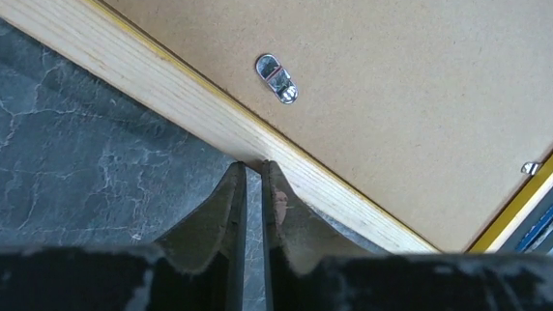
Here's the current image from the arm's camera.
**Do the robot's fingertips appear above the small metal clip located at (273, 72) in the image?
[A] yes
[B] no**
B

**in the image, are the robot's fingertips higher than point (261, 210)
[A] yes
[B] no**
A

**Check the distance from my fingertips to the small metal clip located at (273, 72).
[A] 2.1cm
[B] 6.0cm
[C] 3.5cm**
C

